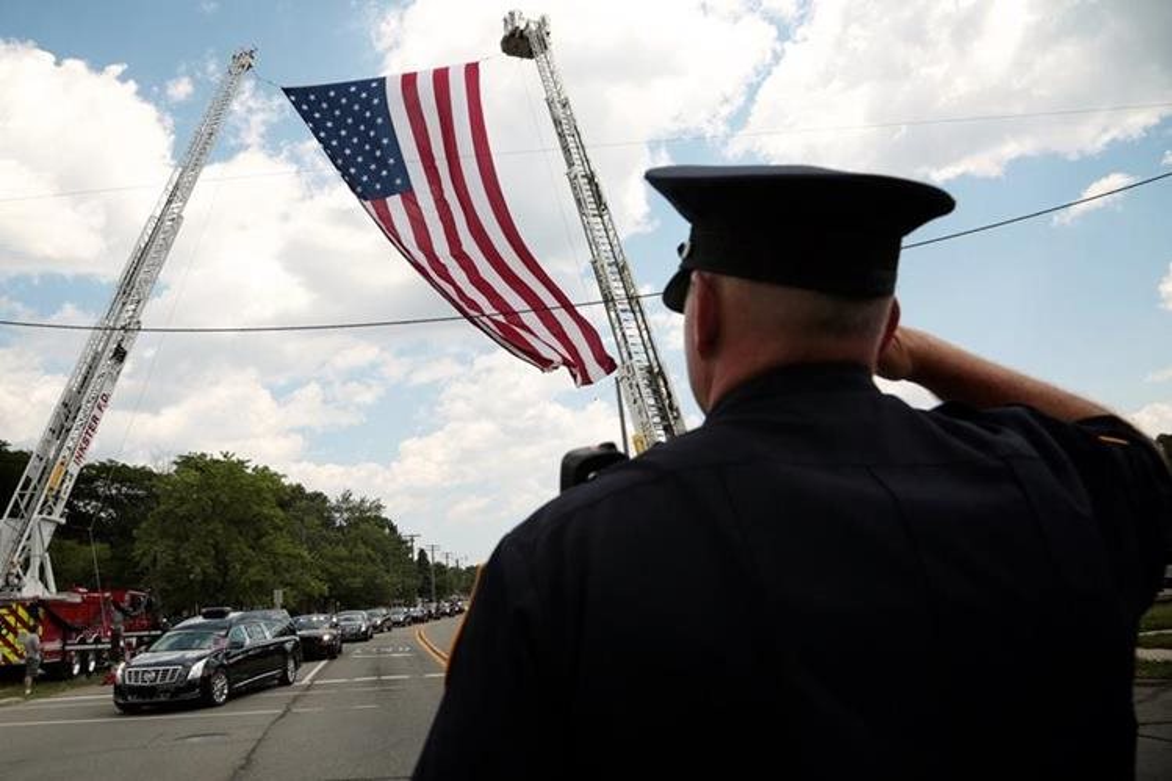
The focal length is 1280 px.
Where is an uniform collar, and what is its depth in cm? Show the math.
Pixel: (797, 385)
Edge pixels: (712, 407), (870, 373)
Size in the image = √((870 − 712)² + (407 − 373)²) = 162 px
Actual size ≈ 14.4 cm
Depth = focal length × actual size ÷ size in the image = 1280 × 14.4 ÷ 162 = 113.8 cm
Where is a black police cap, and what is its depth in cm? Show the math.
Pixel: (794, 226)
Edge pixels: (647, 179), (950, 210)
Size in the image = √((950 − 647)² + (210 − 179)²) = 305 px
Actual size ≈ 27.3 cm
Depth = focal length × actual size ÷ size in the image = 1280 × 27.3 ÷ 305 = 114.6 cm
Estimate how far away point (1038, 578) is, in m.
1.115
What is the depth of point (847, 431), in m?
1.123
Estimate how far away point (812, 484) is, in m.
1.109
